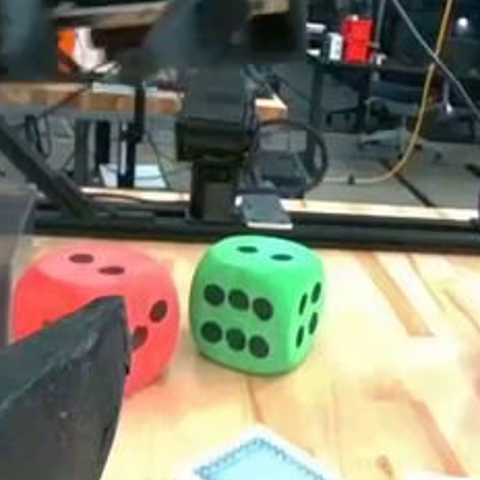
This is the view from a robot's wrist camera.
breadth of the green die	9.8 centimeters
depth at the red dice	42.3 centimeters
